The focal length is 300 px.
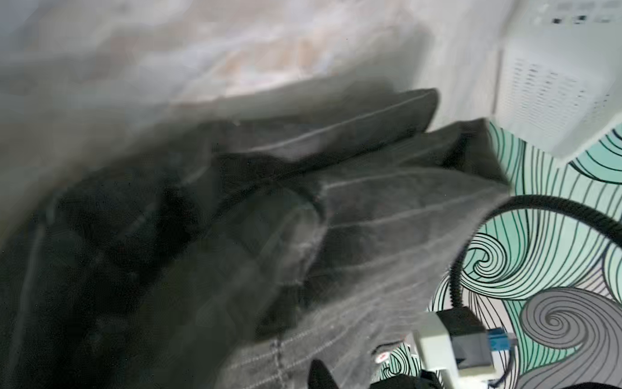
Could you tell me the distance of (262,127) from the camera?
0.076m

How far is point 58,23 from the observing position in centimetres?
3.9

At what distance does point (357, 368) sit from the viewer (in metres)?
0.148

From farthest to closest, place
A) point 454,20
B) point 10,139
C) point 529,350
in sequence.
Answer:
point 529,350
point 454,20
point 10,139

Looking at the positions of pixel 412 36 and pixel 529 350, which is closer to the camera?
pixel 412 36

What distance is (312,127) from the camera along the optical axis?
0.087 m

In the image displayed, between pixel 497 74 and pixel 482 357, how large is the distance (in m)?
0.304

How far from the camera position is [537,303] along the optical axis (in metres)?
0.652

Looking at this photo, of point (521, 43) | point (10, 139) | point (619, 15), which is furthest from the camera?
point (521, 43)

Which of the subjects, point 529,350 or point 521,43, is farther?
point 529,350

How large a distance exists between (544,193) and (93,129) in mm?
733

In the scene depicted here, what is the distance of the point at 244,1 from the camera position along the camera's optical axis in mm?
63

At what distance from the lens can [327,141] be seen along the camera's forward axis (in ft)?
0.307

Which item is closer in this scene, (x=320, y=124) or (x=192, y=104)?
(x=192, y=104)

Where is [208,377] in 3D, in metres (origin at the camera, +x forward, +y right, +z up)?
(0.056, -0.020, -0.033)

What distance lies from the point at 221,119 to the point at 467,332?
23.3 centimetres

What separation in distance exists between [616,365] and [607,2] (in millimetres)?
601

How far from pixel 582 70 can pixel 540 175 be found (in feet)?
1.248

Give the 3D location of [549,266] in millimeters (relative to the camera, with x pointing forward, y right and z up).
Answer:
(635, 430, -125)

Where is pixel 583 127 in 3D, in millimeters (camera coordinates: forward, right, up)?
(376, 286, 68)

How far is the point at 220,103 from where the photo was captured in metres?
0.067

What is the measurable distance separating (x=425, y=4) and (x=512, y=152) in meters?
0.595

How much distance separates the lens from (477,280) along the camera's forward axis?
2.289ft
